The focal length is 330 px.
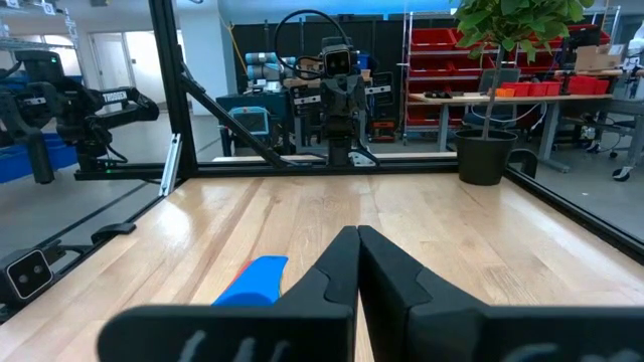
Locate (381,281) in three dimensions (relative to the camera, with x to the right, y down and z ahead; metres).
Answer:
(0.013, 0.022, 0.074)

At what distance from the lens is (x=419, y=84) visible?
4.146 metres

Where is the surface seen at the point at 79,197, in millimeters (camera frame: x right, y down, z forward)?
(-2258, 131, 3006)

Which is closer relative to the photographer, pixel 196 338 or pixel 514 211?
pixel 196 338

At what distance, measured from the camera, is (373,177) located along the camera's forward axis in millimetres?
724

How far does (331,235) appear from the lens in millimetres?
485

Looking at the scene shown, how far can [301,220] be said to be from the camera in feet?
1.746

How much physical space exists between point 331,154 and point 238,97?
2.144 metres

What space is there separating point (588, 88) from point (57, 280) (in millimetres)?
3944

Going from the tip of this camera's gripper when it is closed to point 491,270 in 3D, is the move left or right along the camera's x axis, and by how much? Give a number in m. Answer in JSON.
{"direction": "right", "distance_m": 0.191}

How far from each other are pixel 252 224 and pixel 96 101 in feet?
1.708

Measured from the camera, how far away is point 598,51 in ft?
10.278

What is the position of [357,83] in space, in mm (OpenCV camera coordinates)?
(57, -166, 543)

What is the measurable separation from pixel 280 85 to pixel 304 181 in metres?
2.164

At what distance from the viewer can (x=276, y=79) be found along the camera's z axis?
2.692 metres

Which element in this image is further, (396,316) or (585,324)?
(396,316)

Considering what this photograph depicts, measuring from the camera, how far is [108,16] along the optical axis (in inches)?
176.34

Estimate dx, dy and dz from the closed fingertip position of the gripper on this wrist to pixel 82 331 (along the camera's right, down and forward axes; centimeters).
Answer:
(-24.7, 12.7, 20.9)

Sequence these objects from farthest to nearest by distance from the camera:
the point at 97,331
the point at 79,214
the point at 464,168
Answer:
the point at 79,214 → the point at 464,168 → the point at 97,331

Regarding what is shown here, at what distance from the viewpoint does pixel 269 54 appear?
2635 mm

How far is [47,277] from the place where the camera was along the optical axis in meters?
0.381

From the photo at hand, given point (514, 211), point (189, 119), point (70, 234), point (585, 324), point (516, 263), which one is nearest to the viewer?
point (585, 324)

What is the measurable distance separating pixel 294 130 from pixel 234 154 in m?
0.582

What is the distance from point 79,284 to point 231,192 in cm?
31.3

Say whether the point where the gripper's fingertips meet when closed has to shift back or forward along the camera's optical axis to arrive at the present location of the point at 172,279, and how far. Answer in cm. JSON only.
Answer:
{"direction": "forward", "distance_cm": 28.6}

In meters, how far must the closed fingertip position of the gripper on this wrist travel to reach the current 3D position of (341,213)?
0.449
